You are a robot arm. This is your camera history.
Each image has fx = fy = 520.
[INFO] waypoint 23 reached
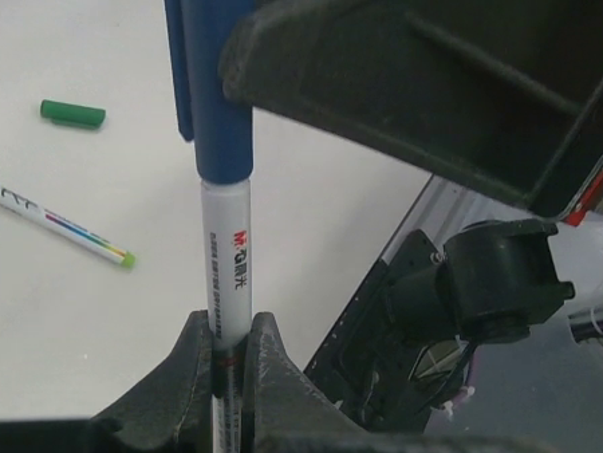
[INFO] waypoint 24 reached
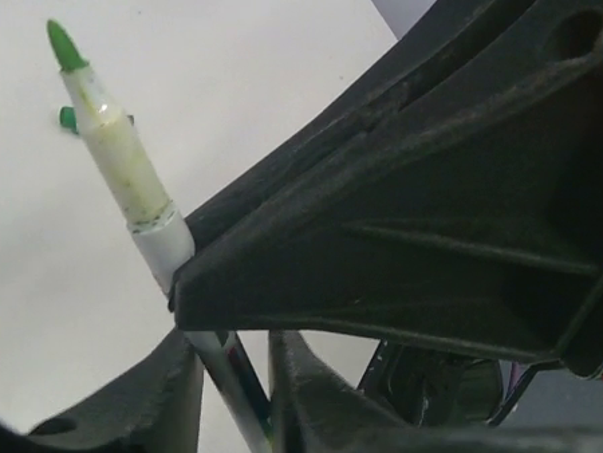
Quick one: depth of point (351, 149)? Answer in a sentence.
The distance from the camera to point (351, 149) is 0.093 m.
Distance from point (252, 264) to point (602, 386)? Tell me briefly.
Straight-line distance, point (602, 386) to point (252, 264): 0.680 m.
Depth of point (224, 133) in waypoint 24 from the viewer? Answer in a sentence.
The depth at point (224, 133) in waypoint 24 is 0.368 m.
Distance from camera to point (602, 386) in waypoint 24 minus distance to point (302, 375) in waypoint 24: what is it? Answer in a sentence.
Point (602, 386) in waypoint 24 is more remote from the camera than point (302, 375) in waypoint 24 by 0.543 m.
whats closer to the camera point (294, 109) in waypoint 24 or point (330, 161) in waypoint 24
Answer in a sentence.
When point (294, 109) in waypoint 24 and point (330, 161) in waypoint 24 are compared by distance to the camera, the closer is point (330, 161) in waypoint 24.
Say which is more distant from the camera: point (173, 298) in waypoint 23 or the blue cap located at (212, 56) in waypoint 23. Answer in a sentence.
Comparing how far point (173, 298) in waypoint 23 and the blue cap located at (212, 56) in waypoint 23 are from the camera, the farther is point (173, 298) in waypoint 23.
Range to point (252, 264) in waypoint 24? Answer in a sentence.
The depth at point (252, 264) in waypoint 24 is 0.095 m.
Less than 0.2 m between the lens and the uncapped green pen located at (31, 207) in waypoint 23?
No
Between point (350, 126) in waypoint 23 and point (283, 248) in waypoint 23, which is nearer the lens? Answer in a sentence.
Between point (283, 248) in waypoint 23 and point (350, 126) in waypoint 23, the lens is nearest to point (350, 126) in waypoint 23.
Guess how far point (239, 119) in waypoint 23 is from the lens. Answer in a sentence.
The image puts point (239, 119) in waypoint 23 at a depth of 0.093 m.
